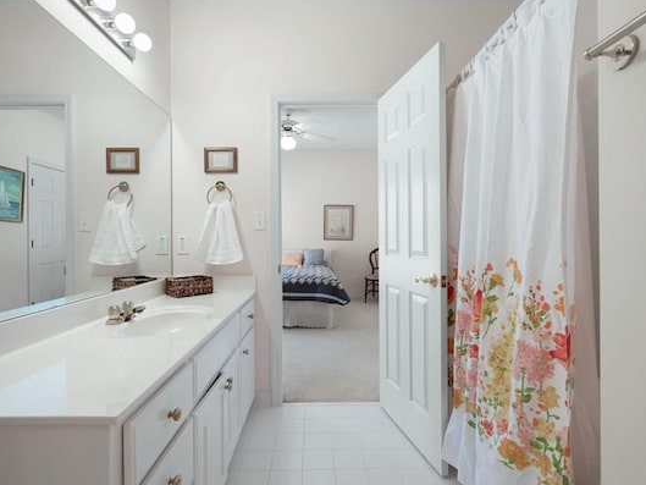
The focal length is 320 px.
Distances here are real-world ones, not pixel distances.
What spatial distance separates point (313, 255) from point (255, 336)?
12.5 ft

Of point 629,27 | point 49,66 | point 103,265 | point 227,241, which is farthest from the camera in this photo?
point 227,241

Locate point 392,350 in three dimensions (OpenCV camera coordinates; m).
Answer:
(0.43, 0.66, 2.03)

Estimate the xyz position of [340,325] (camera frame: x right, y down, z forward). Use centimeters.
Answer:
(22, 111, 437)

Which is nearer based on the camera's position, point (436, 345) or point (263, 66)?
point (436, 345)

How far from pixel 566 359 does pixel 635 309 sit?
0.33 m

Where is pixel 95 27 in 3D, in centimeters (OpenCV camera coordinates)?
(-104, -99, 143)

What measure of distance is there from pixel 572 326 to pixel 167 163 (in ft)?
7.46

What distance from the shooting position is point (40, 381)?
763 millimetres

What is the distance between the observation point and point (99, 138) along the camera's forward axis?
1.44 metres

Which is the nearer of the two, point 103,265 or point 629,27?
point 629,27

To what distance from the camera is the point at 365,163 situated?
633cm

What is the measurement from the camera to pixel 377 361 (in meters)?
3.11

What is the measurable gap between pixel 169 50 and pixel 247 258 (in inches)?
58.9

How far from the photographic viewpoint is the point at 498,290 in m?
1.32

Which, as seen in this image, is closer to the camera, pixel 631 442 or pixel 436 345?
pixel 631 442

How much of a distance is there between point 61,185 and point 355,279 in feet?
17.8

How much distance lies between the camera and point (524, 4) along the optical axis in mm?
1198

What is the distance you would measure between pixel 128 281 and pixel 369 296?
488 cm

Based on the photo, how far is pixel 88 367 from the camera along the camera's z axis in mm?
850

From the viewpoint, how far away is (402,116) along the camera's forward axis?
1.87m

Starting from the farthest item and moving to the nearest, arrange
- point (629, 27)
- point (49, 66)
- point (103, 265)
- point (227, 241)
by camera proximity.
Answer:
point (227, 241)
point (103, 265)
point (49, 66)
point (629, 27)

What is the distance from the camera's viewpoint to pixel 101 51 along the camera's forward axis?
4.87 feet
